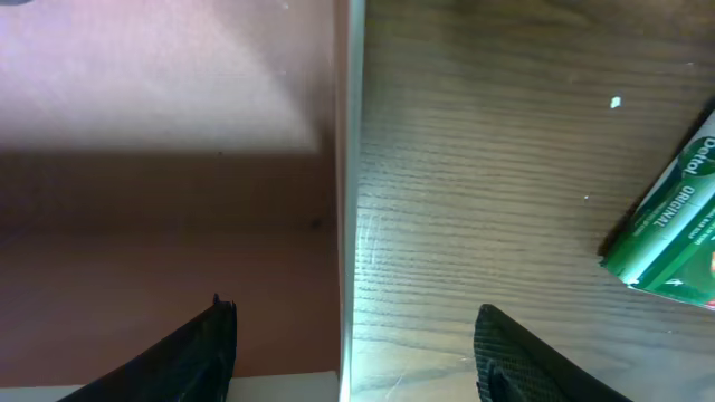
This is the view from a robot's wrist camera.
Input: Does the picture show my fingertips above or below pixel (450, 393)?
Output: Above
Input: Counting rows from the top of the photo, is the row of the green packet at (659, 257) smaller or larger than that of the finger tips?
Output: Smaller
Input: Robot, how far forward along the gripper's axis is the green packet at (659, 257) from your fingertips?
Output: 62 mm
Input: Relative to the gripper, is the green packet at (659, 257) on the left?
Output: Nope
